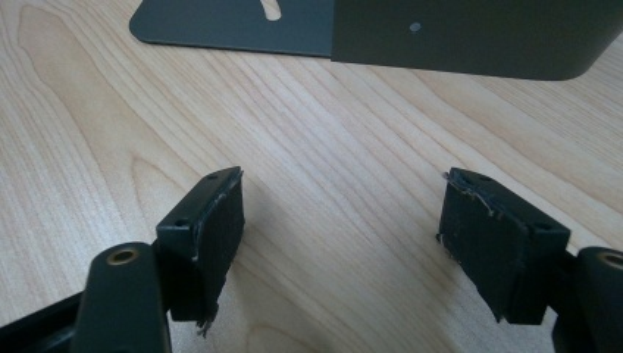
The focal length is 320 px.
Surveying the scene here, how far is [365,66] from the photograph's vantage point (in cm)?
14.3

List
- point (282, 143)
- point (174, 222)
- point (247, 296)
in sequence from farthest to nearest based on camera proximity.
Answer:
point (282, 143), point (247, 296), point (174, 222)

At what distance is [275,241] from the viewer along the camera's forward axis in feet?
0.340

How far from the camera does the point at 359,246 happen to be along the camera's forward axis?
10.3 cm

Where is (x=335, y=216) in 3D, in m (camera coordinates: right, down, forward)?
(0.008, 0.014, 0.108)

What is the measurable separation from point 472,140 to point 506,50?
1.68 inches

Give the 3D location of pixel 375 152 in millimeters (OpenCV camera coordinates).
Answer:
(24, -9, 120)

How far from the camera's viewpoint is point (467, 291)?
0.313 feet

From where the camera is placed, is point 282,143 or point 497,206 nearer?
point 497,206

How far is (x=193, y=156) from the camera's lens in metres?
0.120

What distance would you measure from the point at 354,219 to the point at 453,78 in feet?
0.265

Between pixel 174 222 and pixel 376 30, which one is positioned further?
pixel 376 30

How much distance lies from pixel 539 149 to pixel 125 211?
153mm

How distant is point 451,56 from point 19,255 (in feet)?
0.572

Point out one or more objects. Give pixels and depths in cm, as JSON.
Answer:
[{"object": "table", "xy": [331, 147], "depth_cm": 12.1}]

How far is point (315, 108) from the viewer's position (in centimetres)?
13.1

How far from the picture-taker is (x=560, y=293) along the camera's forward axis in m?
0.057

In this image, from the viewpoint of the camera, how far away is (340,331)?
0.091 m
